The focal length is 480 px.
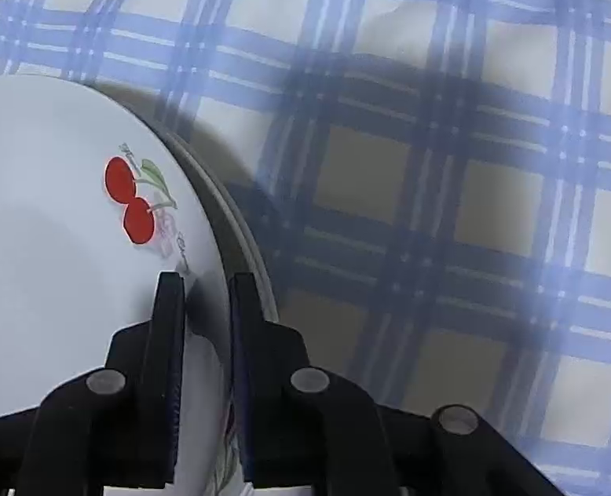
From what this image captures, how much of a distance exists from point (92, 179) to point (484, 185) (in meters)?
0.131

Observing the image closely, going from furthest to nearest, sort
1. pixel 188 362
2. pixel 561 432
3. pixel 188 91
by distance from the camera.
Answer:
pixel 188 91, pixel 561 432, pixel 188 362

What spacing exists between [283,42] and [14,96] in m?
0.101

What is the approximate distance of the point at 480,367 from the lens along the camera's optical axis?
153 millimetres

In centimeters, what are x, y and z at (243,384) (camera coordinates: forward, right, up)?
(8.6, -1.0, -2.5)

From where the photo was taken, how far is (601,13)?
152mm

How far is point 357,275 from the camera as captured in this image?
0.161 metres

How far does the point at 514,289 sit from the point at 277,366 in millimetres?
100

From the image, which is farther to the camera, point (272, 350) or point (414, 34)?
point (414, 34)

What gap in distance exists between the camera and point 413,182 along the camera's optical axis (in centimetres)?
16.2

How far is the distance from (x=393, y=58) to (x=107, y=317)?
0.133 meters

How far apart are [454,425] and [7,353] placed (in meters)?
0.149

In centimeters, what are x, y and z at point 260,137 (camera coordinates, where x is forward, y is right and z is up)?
(16.8, -1.6, 3.9)

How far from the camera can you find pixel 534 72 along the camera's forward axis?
15.8 cm

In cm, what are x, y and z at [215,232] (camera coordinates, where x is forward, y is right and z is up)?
(12.5, -2.3, 0.4)

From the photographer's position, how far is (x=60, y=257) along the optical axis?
14.9 centimetres

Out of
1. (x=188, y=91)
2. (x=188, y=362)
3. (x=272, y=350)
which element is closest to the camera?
(x=272, y=350)

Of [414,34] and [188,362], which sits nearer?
[188,362]

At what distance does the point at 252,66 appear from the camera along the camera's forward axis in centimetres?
16.9

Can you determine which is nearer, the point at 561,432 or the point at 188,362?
the point at 188,362

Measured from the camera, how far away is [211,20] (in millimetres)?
171

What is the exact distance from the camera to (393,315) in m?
0.159

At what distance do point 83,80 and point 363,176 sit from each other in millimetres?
120
